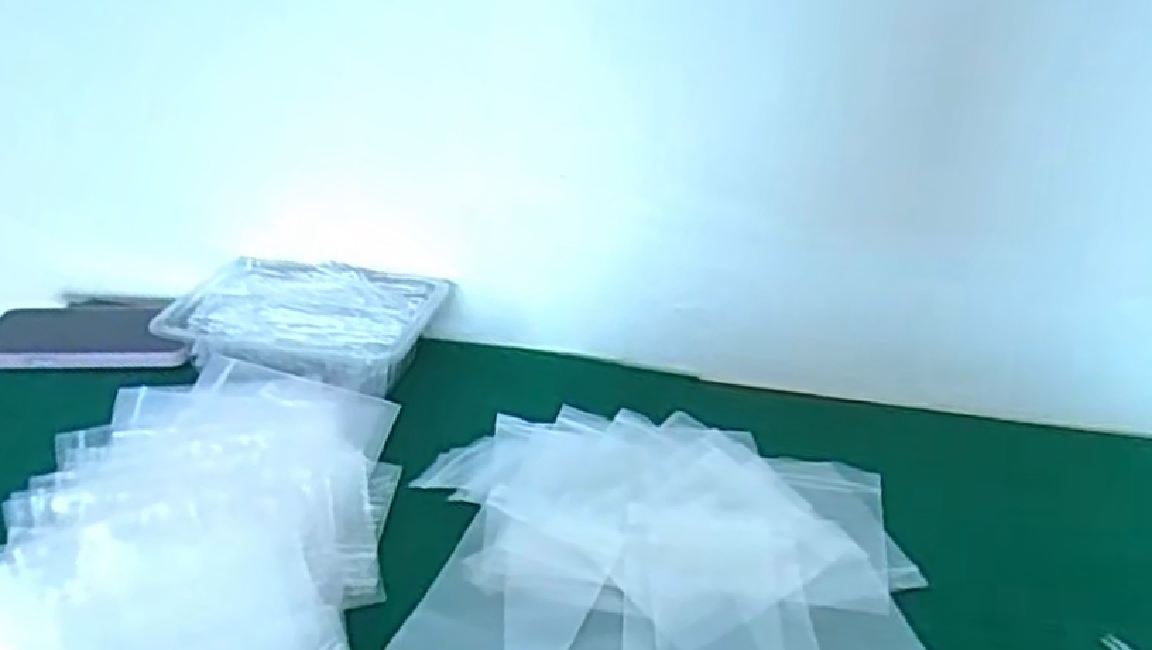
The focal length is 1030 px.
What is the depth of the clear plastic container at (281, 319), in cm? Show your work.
Edges: (163, 309), (414, 349)
Physical span ≈ 18.2 cm
Span in pixels = √((414 − 163)² + (349 − 309)²) = 254 px
Distance = focal length × physical span ÷ span in pixels = 1030 × 18.2 ÷ 254 = 73.8 cm
